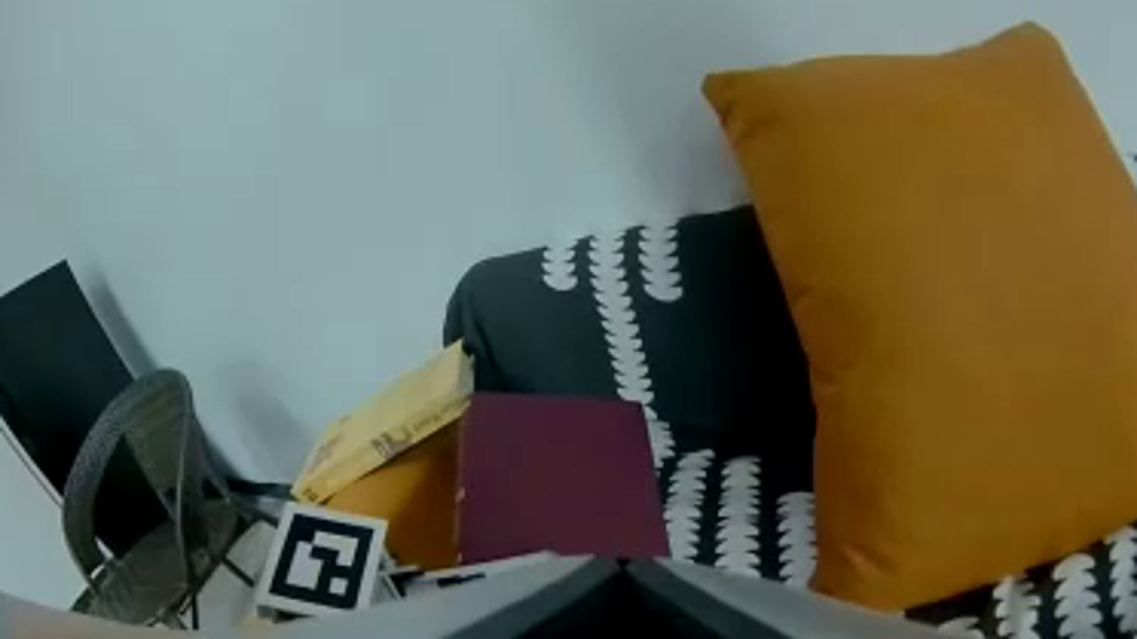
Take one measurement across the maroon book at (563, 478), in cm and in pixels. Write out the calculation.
Physical span ≈ 15.6 cm
Edges: (459, 478), (652, 478)
Apparent span = 652 − 459 = 193 px
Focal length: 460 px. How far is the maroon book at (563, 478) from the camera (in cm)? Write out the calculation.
Distance = focal length × physical span ÷ apparent span = 460 × 15.6 ÷ 193 = 37.2 cm
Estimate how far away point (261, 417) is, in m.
1.08
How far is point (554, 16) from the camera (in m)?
0.47
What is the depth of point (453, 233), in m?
0.65
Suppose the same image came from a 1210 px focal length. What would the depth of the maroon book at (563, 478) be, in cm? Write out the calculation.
Distance = focal length × physical span ÷ apparent span = 1210 × 15.6 ÷ 193 = 97.8 cm
